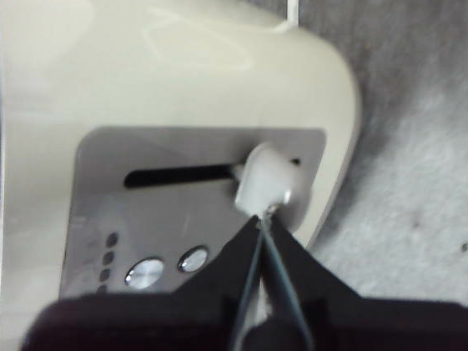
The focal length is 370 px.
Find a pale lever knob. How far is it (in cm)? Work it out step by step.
Pixel: (265, 180)
Edge pixels: (238, 210), (288, 160)
Apparent size = √((288 − 238)² + (210 − 160)²) = 71 px
True size ≈ 2.7 cm
Distance = focal length × true size / apparent size = 370 × 2.7 / 71 = 14.1 cm
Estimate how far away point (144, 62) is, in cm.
11.0
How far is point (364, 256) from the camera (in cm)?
21.2
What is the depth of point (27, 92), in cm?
9.0
